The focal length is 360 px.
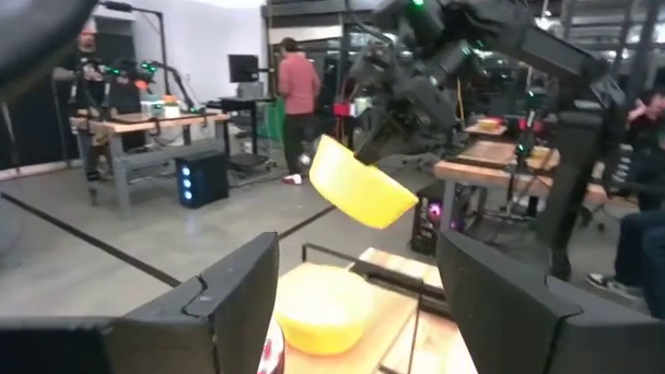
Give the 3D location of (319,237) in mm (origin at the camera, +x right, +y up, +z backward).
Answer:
(-105, -420, -2926)

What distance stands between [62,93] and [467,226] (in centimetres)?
493.6

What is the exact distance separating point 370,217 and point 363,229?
278.0 centimetres

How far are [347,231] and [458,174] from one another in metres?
1.394

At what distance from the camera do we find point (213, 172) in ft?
11.588

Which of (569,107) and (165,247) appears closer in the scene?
(569,107)

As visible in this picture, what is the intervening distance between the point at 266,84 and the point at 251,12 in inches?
49.65

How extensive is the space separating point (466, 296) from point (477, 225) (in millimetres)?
2763

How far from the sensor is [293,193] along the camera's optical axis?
3.971 meters

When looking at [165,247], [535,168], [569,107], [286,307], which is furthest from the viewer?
[165,247]

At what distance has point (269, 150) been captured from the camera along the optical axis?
5259mm

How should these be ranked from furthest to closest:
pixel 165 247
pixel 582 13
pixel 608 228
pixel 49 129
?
pixel 49 129 > pixel 582 13 > pixel 608 228 > pixel 165 247

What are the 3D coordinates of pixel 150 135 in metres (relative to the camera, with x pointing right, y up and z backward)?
(-1.805, 0.514, -3.477)

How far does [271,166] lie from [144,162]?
5.802 ft

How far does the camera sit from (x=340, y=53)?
4904 millimetres

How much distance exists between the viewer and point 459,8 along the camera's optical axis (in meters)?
0.405

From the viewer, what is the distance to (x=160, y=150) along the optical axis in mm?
3496

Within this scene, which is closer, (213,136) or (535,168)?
(535,168)

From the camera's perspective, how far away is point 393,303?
491mm

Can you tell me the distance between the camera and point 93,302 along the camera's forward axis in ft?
6.794

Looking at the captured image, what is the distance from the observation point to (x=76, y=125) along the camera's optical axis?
3217 millimetres

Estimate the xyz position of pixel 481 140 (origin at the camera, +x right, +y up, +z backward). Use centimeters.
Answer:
(102.2, 31.8, -243.0)

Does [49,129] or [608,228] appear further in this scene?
[49,129]
